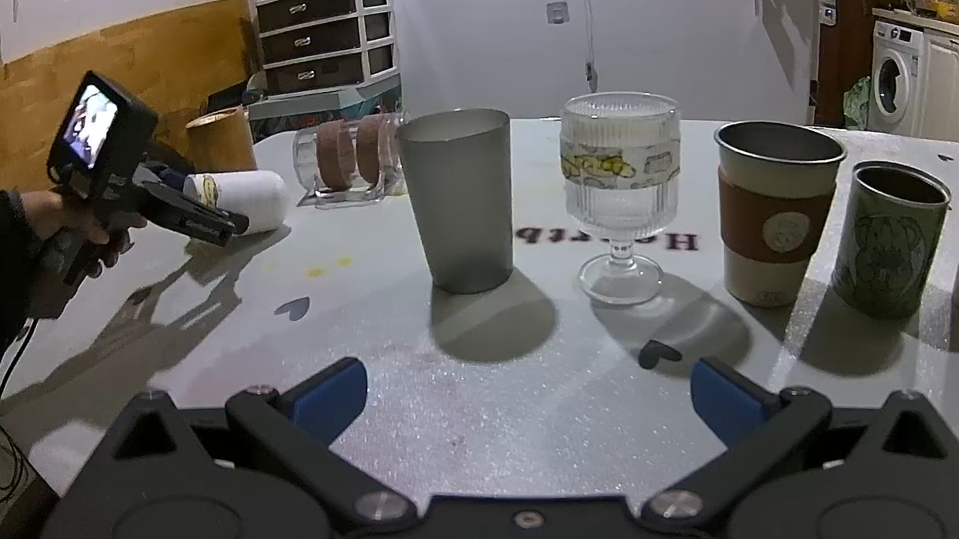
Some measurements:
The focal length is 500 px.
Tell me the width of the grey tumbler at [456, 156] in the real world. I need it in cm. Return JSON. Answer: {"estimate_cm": 6.4}
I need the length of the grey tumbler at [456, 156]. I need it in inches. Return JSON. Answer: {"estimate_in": 4.9}
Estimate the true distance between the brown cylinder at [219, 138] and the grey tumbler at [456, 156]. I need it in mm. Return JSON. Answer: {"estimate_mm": 311}
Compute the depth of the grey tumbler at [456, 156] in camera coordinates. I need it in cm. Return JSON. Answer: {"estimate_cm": 28.8}
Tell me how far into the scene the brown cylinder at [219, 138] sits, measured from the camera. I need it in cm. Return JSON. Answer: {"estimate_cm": 42.9}
